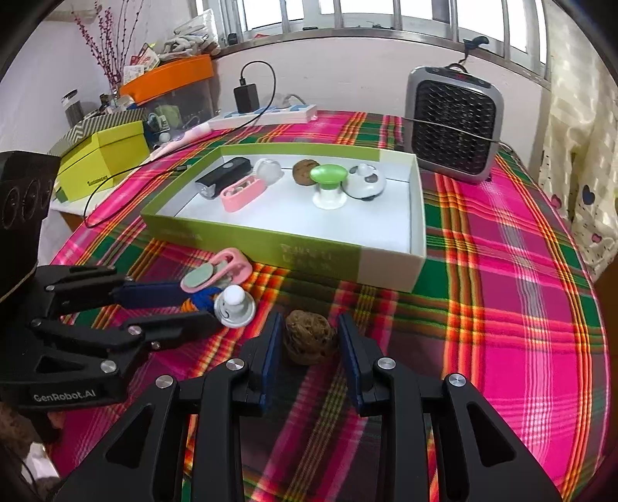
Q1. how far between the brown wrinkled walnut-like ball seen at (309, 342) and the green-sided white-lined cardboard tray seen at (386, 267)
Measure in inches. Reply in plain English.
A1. roughly 2.5 inches

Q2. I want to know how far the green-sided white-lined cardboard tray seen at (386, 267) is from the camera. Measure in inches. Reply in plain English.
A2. Depth: 5.3 inches.

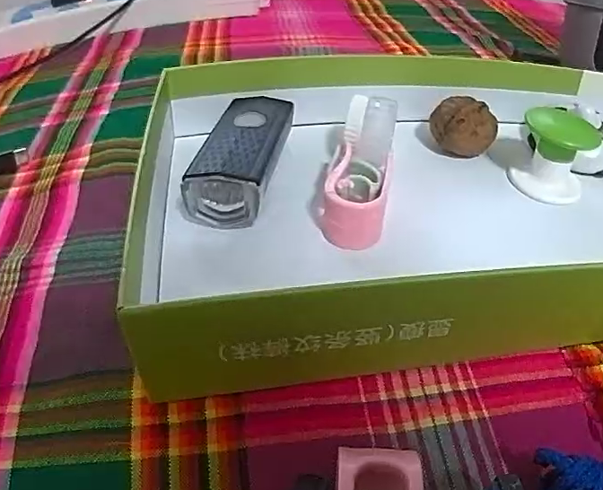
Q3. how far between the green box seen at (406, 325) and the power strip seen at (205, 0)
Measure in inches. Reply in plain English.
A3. roughly 13.8 inches

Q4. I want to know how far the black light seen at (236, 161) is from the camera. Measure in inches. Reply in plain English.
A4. Depth: 7.4 inches.

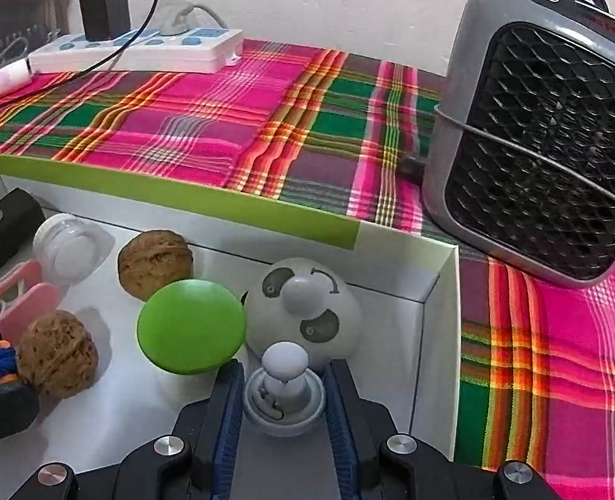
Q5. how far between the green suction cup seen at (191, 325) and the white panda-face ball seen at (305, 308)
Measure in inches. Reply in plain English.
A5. roughly 1.5 inches

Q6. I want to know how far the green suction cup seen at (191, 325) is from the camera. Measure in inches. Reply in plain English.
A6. Depth: 4.3 inches.

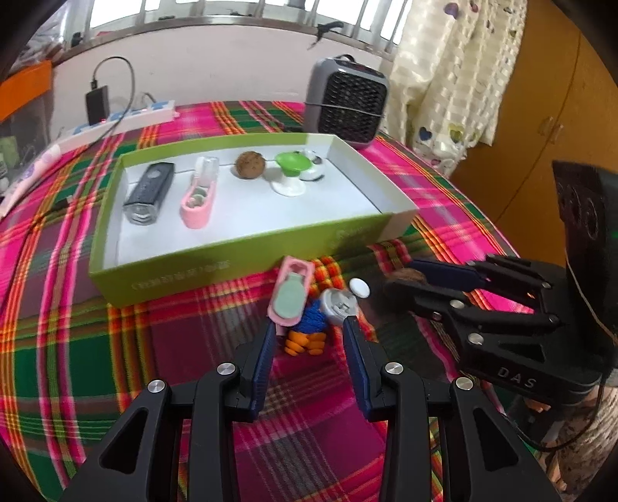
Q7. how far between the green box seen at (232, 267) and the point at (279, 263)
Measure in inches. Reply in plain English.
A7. roughly 1.2 inches

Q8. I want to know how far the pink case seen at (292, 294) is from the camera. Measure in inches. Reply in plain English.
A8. Depth: 4.9 inches.

